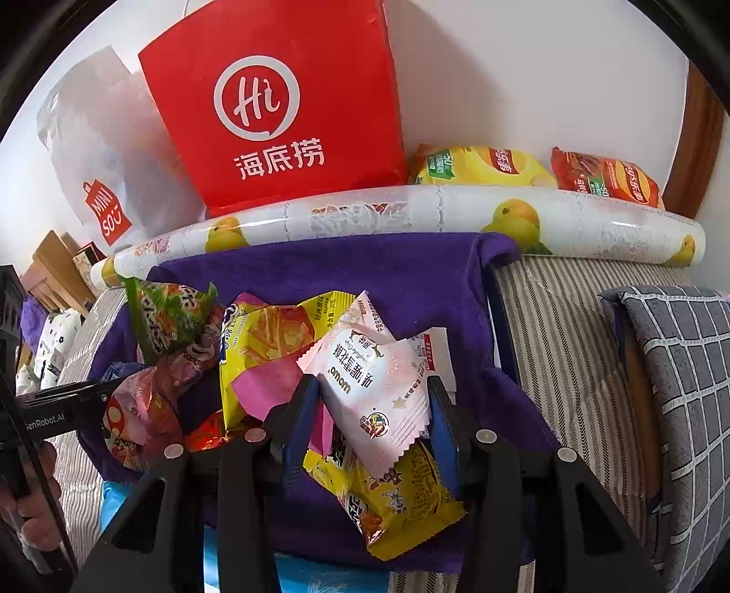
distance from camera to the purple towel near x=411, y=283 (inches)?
8.0 in.
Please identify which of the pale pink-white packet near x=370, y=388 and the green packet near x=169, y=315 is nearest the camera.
The pale pink-white packet.
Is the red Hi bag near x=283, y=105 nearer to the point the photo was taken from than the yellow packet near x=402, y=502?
Nope.
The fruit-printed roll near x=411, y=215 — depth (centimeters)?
20.0 cm.
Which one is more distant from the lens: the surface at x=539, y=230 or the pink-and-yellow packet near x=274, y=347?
The surface at x=539, y=230.
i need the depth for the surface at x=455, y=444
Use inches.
2.8 in.
